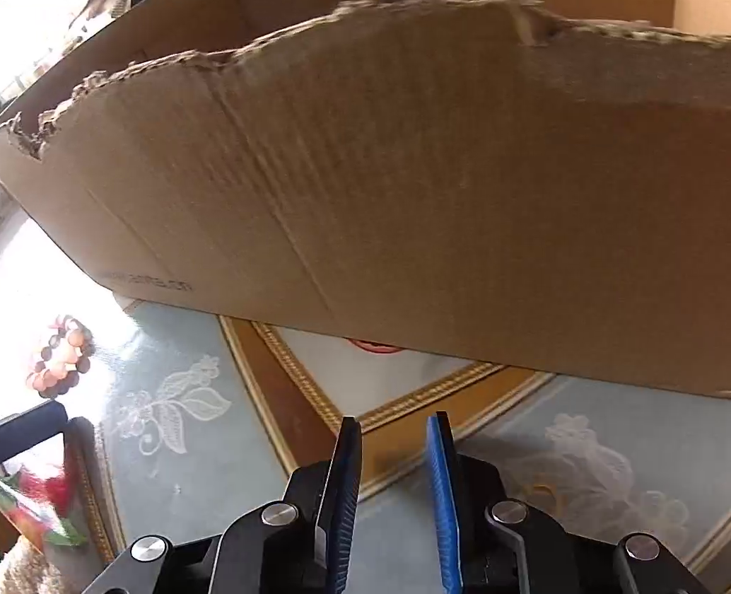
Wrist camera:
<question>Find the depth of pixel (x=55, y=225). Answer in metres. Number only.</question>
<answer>0.151</answer>
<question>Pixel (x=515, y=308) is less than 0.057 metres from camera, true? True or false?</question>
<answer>False.</answer>
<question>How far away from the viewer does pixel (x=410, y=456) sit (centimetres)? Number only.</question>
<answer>12.0</answer>
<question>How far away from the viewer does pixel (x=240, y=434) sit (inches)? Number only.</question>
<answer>5.4</answer>
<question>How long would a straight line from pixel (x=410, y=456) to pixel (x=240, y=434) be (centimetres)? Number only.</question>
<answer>5.9</answer>
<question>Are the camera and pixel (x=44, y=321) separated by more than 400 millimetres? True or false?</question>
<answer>False.</answer>
